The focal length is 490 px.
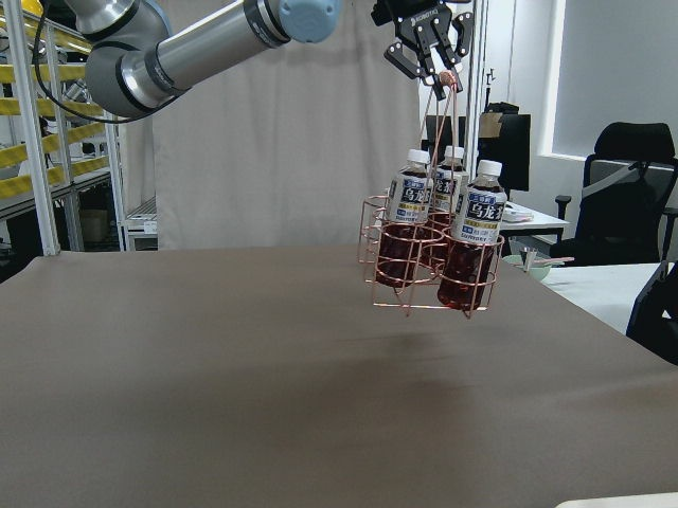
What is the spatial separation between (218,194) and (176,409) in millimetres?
1406

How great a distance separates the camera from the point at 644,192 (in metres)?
2.91

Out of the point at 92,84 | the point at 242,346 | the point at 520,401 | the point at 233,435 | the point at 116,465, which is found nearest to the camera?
the point at 116,465

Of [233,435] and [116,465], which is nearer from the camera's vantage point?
[116,465]

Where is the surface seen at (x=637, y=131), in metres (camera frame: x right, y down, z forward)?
(1.763, -0.718, 2.902)

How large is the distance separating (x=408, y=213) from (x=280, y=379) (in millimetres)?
293

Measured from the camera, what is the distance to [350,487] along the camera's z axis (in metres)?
0.49

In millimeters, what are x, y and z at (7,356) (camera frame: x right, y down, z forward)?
(-516, 161, 757)

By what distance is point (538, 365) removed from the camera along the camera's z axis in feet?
2.38

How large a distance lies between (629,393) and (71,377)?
30.27 inches

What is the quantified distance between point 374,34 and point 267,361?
1.52 metres

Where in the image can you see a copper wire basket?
(429, 255)

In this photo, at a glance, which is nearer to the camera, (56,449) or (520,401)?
(56,449)

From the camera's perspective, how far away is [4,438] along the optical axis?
56.1cm

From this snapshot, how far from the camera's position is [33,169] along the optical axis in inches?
49.07

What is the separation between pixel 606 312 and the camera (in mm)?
1178

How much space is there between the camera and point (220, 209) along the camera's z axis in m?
1.95

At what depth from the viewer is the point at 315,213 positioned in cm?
200.4
